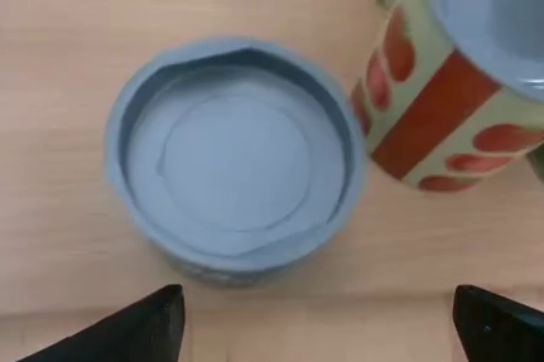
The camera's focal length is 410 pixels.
- Left or right of the claw is the red-labelled can at [492, 88]?
- Right.
- What is the distance between the camera and the red-labelled can at [492, 88] (centimeters)? A rough figure will do.
- About 9 cm.
